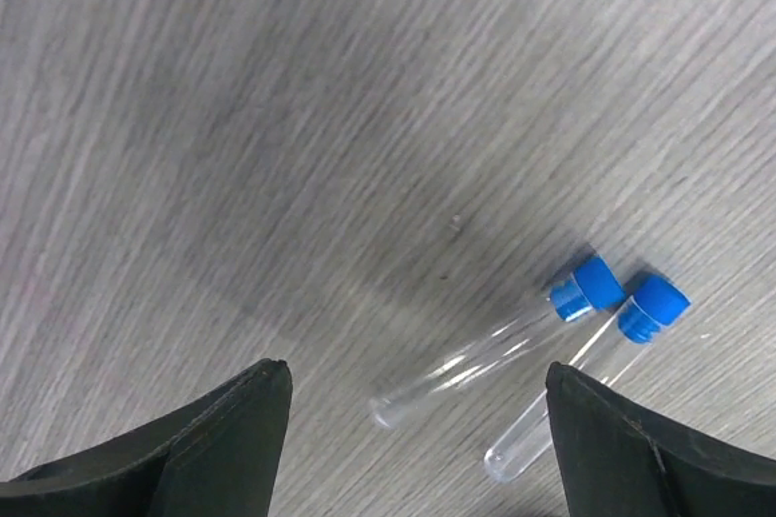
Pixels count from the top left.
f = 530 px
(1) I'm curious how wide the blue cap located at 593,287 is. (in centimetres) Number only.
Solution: 1.1
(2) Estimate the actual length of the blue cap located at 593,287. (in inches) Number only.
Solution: 0.7
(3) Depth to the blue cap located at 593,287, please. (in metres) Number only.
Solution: 0.137
